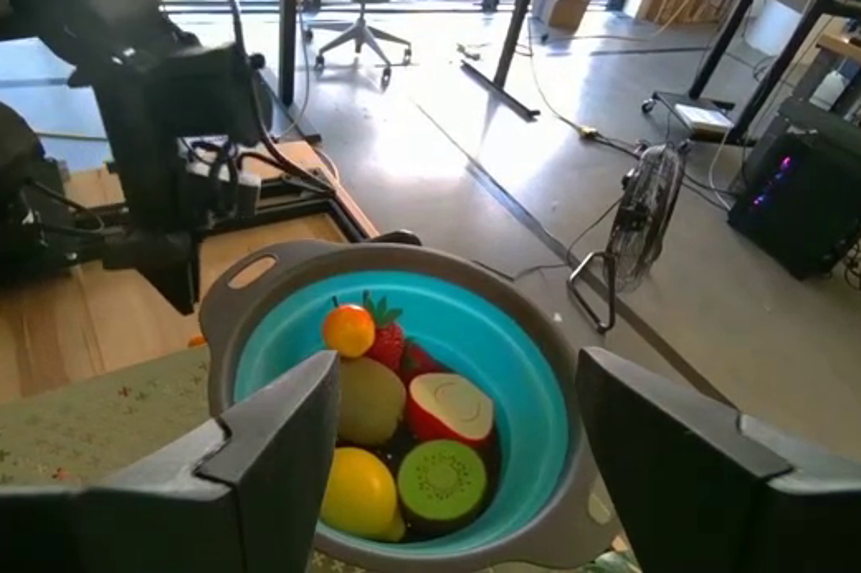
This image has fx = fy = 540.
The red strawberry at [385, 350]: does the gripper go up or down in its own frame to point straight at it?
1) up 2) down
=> 2) down
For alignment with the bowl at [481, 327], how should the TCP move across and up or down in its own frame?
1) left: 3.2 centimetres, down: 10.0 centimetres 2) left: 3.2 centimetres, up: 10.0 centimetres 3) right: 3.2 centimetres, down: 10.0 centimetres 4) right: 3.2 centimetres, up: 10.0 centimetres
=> 3) right: 3.2 centimetres, down: 10.0 centimetres
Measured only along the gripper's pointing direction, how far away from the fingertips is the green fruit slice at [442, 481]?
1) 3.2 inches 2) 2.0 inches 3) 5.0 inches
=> 3) 5.0 inches
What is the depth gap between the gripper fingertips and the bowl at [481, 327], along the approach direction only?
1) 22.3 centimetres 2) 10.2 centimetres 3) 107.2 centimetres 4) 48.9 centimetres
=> 1) 22.3 centimetres
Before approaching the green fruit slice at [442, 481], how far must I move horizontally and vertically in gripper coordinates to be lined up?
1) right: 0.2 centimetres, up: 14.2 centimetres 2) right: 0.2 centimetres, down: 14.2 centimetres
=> 2) right: 0.2 centimetres, down: 14.2 centimetres
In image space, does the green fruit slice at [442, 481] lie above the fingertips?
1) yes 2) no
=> 2) no
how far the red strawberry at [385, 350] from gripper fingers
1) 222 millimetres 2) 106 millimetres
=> 1) 222 millimetres
